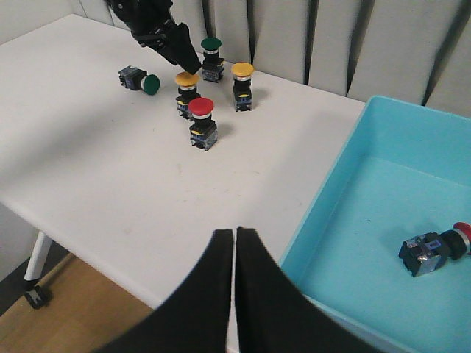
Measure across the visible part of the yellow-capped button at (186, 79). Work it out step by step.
Real size ~ 3.8 cm
Endpoints: (175, 79), (199, 79)
Apparent size = 199 - 175 = 24 px
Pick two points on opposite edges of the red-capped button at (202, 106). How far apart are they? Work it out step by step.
Real size ~ 3.7 cm
Endpoints: (188, 106), (213, 106)
Apparent size = 213 - 188 = 25 px
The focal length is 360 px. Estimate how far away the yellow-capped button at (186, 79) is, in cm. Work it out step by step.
Depth = focal length * real size / apparent size = 360 * 3.8 / 24 = 57.0 cm
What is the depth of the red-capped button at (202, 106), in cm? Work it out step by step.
Depth = focal length * real size / apparent size = 360 * 3.7 / 25 = 53.3 cm
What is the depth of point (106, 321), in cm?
109.6
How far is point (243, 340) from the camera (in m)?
0.09
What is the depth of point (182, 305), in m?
0.07
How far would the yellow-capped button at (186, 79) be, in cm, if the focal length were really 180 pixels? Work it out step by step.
Depth = focal length * real size / apparent size = 180 * 3.8 / 24 = 28.5 cm
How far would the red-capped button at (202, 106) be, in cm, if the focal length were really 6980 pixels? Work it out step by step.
Depth = focal length * real size / apparent size = 6980 * 3.7 / 25 = 1033.0 cm
